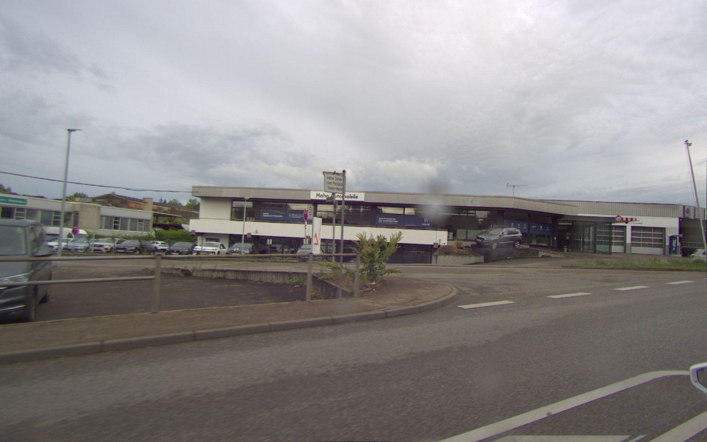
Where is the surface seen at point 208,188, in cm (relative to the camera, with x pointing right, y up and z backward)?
(-1492, 346, -3653)

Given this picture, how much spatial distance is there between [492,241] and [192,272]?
23.5 meters

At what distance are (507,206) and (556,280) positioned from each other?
24.4 metres

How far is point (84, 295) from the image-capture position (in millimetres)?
9676

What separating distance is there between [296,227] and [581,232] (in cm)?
3245

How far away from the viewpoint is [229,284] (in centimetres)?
1170

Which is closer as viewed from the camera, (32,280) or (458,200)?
(32,280)

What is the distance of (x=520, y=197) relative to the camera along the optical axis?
3299cm

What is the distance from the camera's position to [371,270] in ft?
32.8

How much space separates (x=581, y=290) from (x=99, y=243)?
34.2 metres

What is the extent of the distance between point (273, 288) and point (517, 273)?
8673 millimetres

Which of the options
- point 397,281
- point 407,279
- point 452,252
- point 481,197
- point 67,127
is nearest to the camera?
point 397,281

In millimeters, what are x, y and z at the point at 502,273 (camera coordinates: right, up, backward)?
(5382, -1756, -13312)

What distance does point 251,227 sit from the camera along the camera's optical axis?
117ft

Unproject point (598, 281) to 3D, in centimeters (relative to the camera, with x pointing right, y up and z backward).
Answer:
(722, -166, -1083)

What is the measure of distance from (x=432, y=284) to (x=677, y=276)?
956 cm

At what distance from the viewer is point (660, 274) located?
12882mm

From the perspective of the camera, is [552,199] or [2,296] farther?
[552,199]

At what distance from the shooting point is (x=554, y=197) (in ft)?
140

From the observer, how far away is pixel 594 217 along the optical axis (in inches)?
1415

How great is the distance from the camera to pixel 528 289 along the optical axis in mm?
9124

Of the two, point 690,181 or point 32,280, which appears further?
point 690,181

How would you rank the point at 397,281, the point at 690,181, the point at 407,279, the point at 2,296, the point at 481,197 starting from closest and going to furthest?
1. the point at 2,296
2. the point at 397,281
3. the point at 407,279
4. the point at 690,181
5. the point at 481,197
